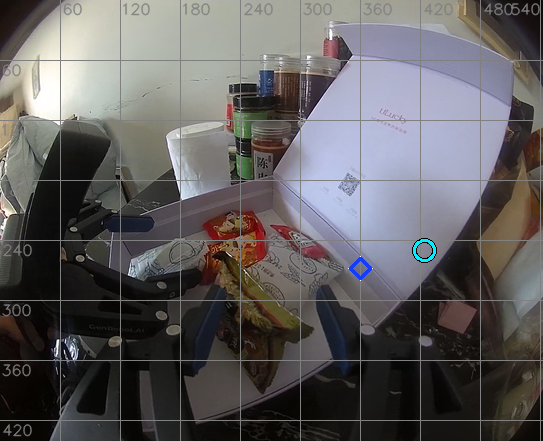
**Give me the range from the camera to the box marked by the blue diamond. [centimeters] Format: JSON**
{"value_cm": 18.1}

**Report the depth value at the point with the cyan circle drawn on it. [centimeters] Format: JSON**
{"value_cm": 13.3}

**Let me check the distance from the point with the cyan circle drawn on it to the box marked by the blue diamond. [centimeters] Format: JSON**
{"value_cm": 6.5}

